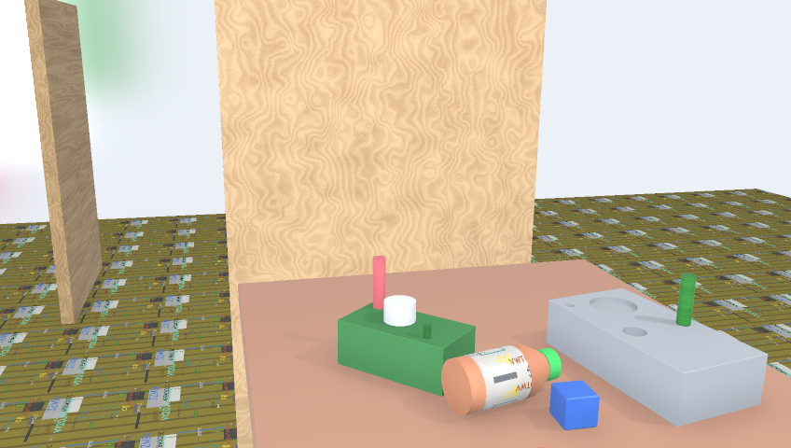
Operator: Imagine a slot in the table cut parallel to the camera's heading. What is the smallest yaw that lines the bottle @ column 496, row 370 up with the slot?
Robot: About 62°.
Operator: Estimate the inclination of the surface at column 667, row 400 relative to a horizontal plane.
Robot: About 90°.
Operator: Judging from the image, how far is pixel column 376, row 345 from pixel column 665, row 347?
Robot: About 27 cm.
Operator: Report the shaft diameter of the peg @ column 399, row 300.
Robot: About 3 cm.
